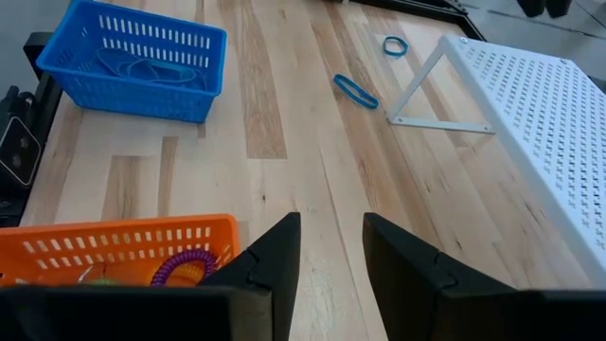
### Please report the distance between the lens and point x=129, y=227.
21.1 cm.

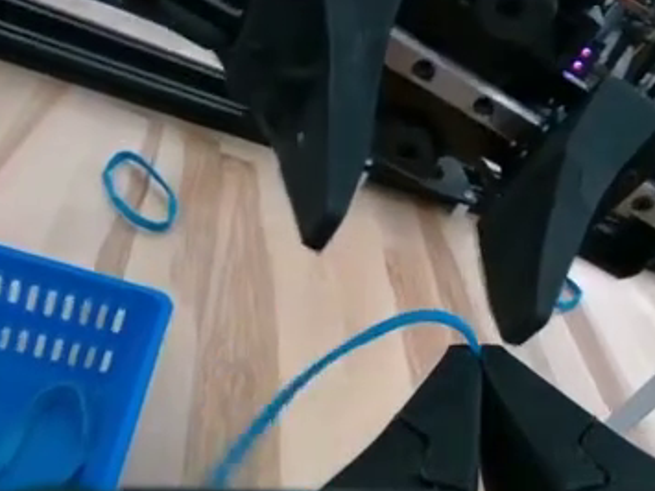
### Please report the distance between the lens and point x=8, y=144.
41.3 cm.

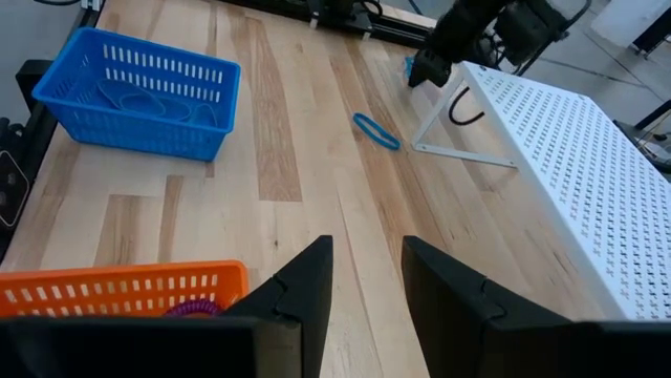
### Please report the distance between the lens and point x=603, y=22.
471.0 cm.

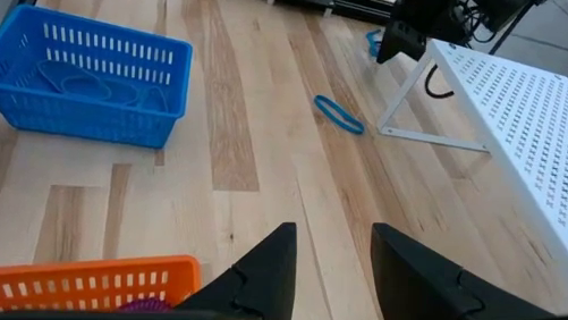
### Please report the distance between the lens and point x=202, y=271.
29.6 cm.

